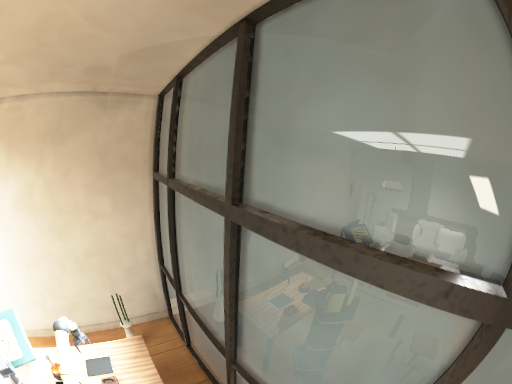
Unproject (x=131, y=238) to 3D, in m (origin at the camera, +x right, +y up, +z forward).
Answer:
(-1.462, -0.546, 2.019)

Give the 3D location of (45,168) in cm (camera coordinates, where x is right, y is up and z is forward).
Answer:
(-215.2, 24.0, 124.5)

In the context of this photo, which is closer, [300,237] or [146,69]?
[300,237]

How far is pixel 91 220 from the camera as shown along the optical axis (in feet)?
5.505

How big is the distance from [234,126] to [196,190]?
0.476 metres

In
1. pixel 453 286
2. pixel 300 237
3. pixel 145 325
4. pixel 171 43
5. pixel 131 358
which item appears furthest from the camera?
pixel 145 325

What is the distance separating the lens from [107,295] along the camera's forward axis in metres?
1.833

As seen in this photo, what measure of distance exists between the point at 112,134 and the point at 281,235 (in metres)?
2.071

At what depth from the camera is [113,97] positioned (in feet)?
5.292

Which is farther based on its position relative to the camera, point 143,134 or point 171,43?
point 143,134

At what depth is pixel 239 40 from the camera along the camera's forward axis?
733 mm

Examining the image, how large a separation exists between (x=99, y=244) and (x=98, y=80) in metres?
1.722

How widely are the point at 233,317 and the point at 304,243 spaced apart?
2.390 ft

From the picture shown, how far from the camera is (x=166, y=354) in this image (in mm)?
1732

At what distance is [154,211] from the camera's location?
6.887ft

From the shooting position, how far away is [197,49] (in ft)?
3.294

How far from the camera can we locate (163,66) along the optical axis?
3.954 ft

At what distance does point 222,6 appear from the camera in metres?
0.606

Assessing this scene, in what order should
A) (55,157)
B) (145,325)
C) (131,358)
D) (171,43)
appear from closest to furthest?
(171,43) < (131,358) < (55,157) < (145,325)

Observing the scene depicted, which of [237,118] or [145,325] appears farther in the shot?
[145,325]

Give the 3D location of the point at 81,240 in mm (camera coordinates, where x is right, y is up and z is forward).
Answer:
(-1939, -539, 1607)

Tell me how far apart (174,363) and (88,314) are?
4.259ft

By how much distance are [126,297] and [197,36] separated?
287.0 centimetres
